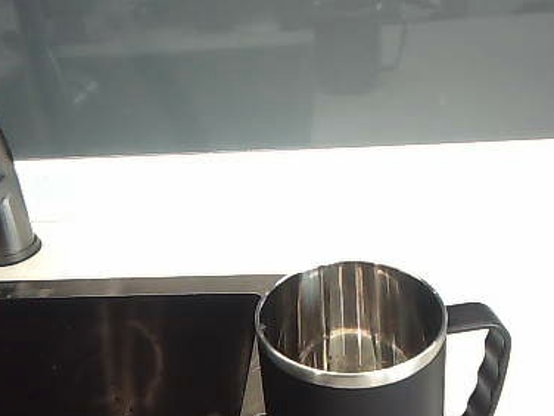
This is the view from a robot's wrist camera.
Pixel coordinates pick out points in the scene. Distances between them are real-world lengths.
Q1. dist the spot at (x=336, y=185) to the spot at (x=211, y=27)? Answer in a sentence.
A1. The distance separating the spot at (x=336, y=185) and the spot at (x=211, y=27) is roughly 6.9 inches.

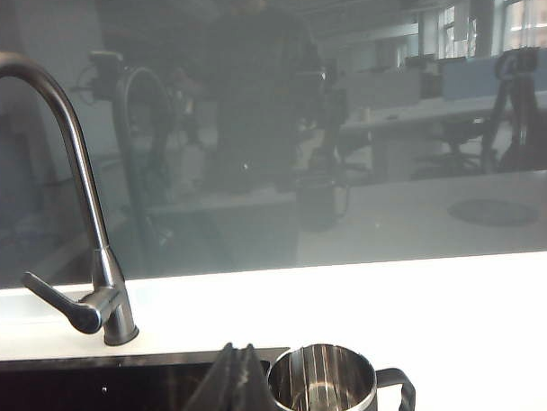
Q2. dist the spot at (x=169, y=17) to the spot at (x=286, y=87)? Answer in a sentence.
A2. The distance separating the spot at (x=169, y=17) and the spot at (x=286, y=87) is roughly 7.0 inches.

